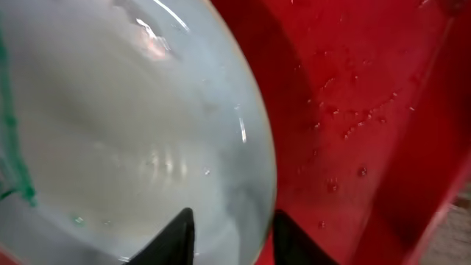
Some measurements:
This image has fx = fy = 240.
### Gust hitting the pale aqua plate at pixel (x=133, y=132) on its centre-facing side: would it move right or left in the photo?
left

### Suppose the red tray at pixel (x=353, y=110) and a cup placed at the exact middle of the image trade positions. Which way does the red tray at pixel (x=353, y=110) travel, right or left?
left

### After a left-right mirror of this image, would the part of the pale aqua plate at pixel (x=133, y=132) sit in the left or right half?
right

